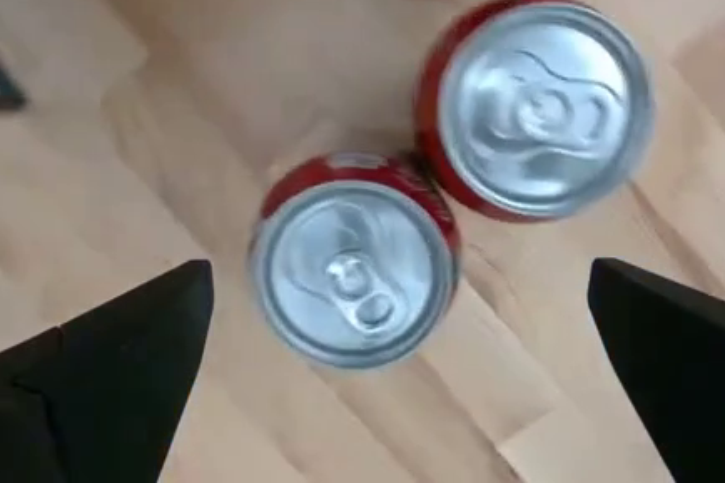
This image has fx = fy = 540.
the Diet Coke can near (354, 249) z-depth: 14.6cm
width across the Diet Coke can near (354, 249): 5.7cm
